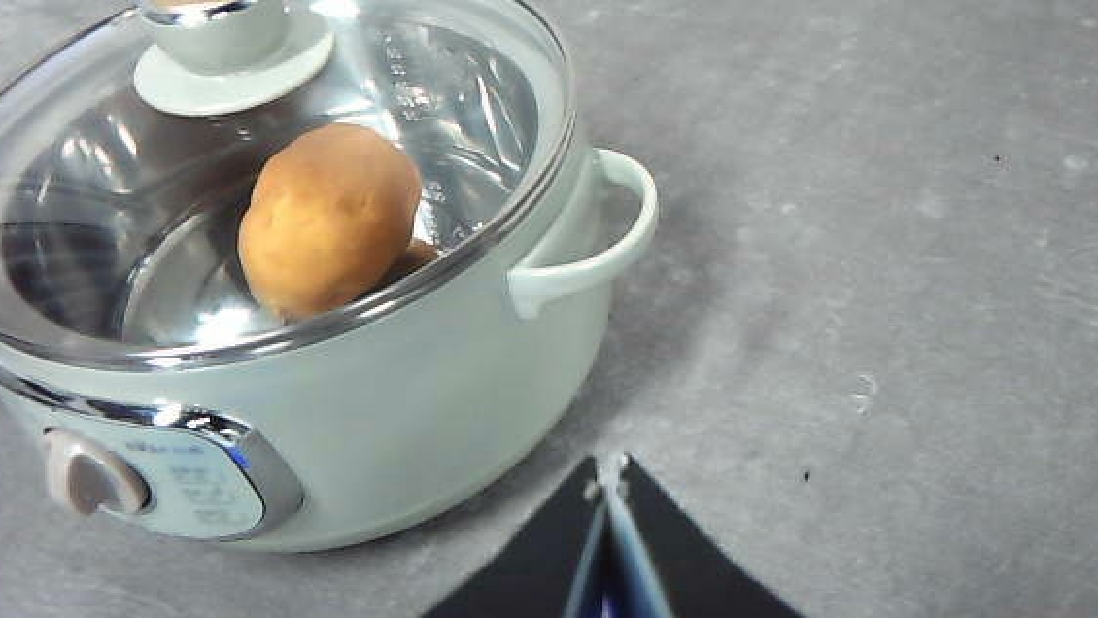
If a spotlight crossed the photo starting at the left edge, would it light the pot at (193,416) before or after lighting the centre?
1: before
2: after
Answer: 1
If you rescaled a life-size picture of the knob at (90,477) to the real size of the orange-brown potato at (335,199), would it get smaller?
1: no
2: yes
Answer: 1
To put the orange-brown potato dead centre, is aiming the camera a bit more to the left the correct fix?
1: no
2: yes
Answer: 2
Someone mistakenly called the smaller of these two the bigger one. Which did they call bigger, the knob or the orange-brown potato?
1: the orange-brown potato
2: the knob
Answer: 2
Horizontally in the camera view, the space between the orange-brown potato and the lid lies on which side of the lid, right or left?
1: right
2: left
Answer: 1
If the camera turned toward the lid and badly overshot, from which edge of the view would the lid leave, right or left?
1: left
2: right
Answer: 2
